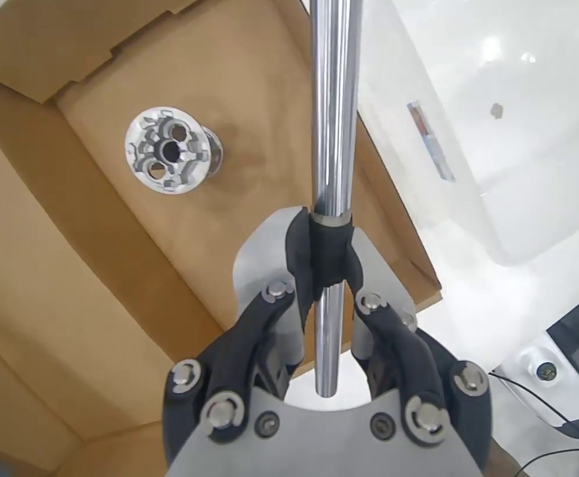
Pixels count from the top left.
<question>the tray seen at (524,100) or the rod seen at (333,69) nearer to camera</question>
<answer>rod</answer>
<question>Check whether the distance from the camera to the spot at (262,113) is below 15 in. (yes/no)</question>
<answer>Yes</answer>
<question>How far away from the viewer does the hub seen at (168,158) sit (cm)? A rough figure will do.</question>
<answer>19</answer>
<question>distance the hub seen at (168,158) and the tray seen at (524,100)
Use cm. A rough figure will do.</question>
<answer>30</answer>
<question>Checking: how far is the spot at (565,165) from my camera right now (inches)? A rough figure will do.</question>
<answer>9</answer>
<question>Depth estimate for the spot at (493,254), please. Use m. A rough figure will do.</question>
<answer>0.26</answer>
